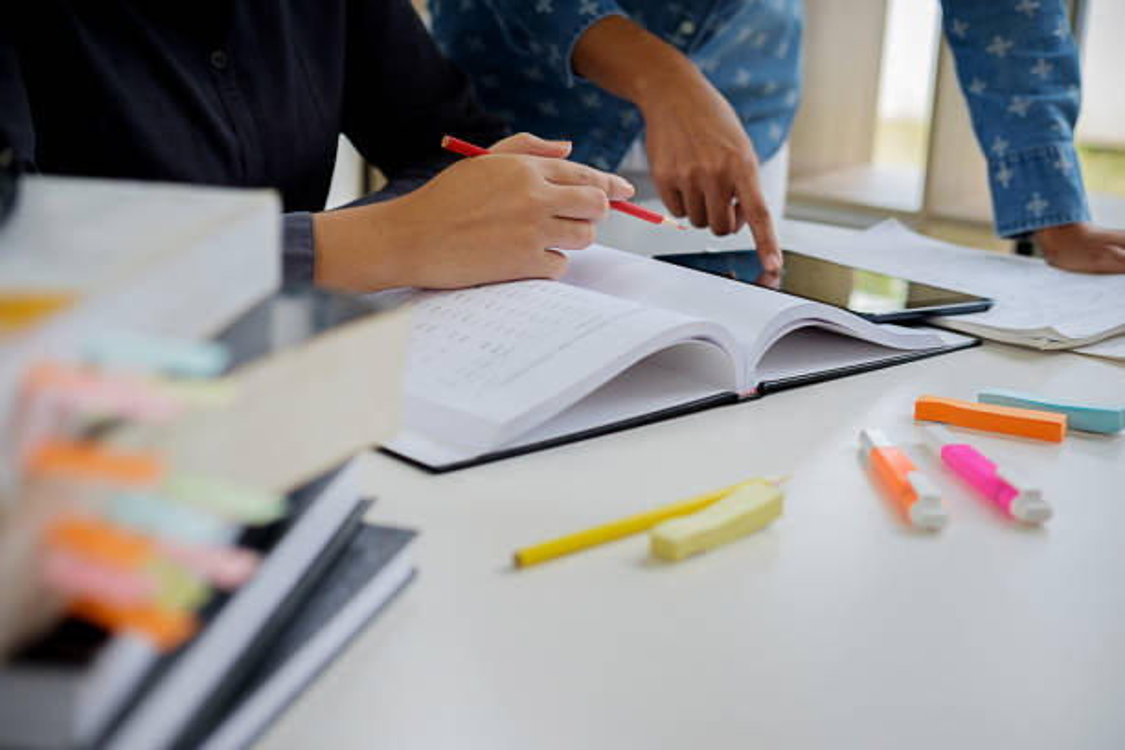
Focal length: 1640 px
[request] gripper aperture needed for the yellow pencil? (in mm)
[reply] 8
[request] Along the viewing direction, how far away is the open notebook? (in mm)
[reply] 848
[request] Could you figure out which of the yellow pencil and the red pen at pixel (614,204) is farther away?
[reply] red pen
